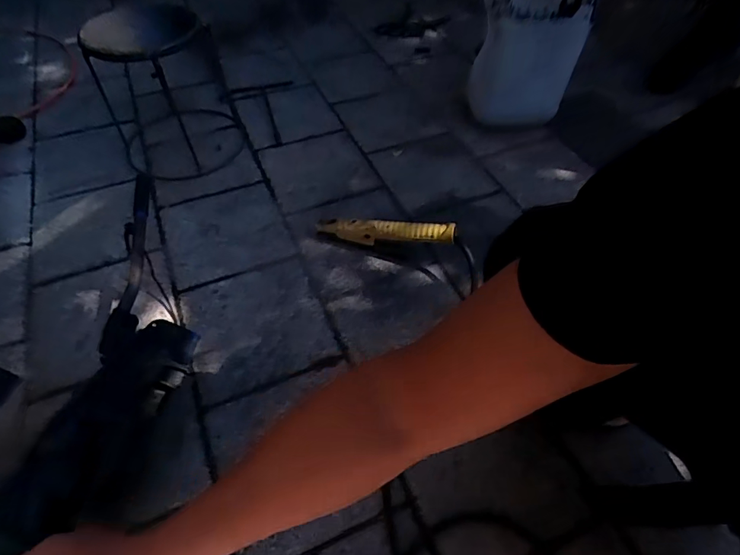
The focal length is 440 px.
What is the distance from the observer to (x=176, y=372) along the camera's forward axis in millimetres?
574

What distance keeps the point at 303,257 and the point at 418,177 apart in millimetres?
347

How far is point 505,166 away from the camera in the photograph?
1.06 metres

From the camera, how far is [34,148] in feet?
3.48

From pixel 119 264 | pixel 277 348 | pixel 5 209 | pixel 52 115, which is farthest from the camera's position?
pixel 52 115

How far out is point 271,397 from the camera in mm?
700

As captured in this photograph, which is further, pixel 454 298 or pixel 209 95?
pixel 209 95

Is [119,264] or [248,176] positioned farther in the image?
[248,176]

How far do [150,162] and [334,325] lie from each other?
653 millimetres

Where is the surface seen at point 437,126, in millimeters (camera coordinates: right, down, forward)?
(181, -403, 1161)

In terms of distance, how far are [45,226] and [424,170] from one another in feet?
2.76

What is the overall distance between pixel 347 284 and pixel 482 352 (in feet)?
1.83

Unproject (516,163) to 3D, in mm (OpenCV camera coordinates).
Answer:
(357, -277, 1066)

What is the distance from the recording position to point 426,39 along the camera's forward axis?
1.51m

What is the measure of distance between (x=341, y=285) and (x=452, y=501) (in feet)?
1.36

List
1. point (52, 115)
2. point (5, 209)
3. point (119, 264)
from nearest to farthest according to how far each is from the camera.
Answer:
point (119, 264) < point (5, 209) < point (52, 115)

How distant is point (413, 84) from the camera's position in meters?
1.23

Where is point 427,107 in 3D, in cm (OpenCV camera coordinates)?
(15.9, -47.0, 120.3)

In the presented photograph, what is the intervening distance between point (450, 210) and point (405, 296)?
24.9 cm

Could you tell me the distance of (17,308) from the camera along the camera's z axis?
792mm

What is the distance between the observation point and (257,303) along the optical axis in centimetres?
81.8

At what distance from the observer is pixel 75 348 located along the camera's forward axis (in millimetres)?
753

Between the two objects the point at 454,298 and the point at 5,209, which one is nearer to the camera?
the point at 454,298
